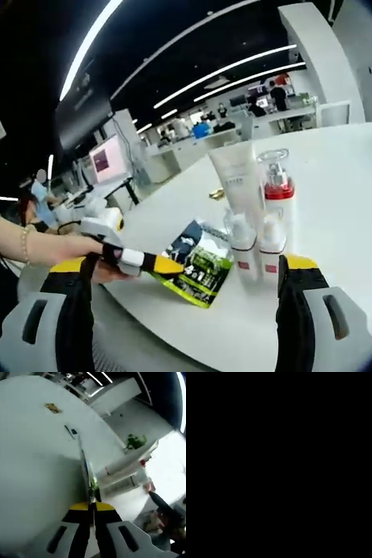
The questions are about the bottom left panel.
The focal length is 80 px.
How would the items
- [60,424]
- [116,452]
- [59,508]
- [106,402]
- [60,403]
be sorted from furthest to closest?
[106,402], [116,452], [60,403], [60,424], [59,508]

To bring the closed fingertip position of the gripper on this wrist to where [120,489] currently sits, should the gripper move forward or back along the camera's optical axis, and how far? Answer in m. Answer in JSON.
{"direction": "forward", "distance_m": 0.065}

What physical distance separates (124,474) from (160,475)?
2.294m

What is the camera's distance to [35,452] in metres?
0.118

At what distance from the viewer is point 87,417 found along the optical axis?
0.486 meters

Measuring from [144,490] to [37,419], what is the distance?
1231 mm

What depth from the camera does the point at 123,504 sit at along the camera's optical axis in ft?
0.883

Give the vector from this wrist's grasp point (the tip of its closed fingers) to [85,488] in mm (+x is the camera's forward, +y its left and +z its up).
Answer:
(44, 11, 2)

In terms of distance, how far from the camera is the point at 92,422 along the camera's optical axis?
19.35 inches

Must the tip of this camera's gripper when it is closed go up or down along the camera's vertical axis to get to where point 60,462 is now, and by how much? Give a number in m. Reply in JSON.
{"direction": "up", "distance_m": 0.054}

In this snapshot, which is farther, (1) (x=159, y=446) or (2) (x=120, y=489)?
(1) (x=159, y=446)

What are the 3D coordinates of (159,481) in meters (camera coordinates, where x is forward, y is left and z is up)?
(1.655, -1.797, -0.443)

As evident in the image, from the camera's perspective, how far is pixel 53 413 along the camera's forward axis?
213 millimetres

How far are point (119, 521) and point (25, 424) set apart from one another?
0.228 m

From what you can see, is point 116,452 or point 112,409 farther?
point 112,409

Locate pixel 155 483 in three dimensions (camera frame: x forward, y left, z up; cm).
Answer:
(172.6, -169.1, -50.8)

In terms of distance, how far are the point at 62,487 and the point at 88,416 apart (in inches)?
21.61

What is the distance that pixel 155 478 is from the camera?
1.754 metres

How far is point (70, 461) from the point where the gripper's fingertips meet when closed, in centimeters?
8.8

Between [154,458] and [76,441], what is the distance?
8.039 ft

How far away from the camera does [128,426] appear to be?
2623mm

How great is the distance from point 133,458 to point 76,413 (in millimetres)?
369

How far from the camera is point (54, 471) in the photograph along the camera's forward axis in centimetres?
13.4

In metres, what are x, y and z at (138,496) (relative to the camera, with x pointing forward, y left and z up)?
(0.510, -0.338, -0.236)

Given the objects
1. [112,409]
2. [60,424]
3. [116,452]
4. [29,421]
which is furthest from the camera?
[112,409]

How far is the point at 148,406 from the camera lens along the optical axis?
2.136m

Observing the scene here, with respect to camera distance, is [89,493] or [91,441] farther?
[91,441]
